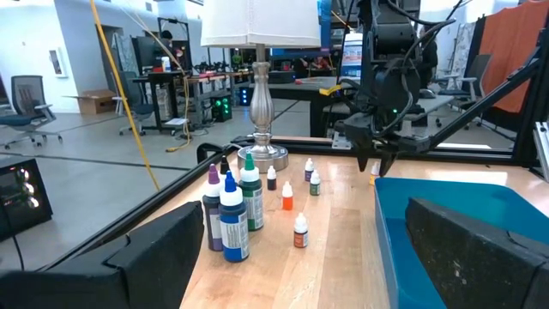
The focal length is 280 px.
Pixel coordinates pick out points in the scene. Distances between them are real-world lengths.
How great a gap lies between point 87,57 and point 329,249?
617.2cm

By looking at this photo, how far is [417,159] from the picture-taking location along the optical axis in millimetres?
691

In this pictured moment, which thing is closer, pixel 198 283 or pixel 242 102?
pixel 198 283

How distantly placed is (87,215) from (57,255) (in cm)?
45.0

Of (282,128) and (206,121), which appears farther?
(206,121)

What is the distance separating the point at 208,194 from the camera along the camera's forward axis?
1.141 ft

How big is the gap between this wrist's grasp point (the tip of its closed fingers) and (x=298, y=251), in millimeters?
284

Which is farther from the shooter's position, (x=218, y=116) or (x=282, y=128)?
(x=218, y=116)

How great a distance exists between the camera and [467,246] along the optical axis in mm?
75

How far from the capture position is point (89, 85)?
5.145m

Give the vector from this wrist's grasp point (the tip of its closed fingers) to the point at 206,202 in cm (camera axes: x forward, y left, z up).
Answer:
(23.9, 9.9, -3.7)

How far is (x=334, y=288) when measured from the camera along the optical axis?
1.016 ft

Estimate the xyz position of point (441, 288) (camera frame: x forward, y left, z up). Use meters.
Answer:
(0.086, -0.052, -0.041)

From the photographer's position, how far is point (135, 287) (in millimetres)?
64

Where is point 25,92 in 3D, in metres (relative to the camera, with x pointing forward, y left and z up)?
(3.637, 3.327, 0.860)

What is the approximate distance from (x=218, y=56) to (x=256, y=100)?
185.29 inches

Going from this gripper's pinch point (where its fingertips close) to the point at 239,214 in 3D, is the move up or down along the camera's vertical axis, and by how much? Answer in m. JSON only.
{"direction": "down", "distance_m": 0.050}

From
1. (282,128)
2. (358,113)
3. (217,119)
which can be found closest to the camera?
(358,113)

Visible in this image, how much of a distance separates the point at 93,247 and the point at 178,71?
11.596ft

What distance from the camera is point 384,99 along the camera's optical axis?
1.348 ft

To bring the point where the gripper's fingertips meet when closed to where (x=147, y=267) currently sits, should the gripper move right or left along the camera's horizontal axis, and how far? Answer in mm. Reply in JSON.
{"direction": "left", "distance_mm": 42}

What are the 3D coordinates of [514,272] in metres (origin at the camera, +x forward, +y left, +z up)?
(0.062, -0.054, -0.026)

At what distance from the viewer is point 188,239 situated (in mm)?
91

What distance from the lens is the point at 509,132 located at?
3.369 metres

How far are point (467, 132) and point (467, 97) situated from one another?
0.479 metres

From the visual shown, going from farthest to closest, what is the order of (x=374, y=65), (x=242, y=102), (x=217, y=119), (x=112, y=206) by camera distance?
1. (x=242, y=102)
2. (x=217, y=119)
3. (x=112, y=206)
4. (x=374, y=65)

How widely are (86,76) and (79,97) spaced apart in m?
0.406
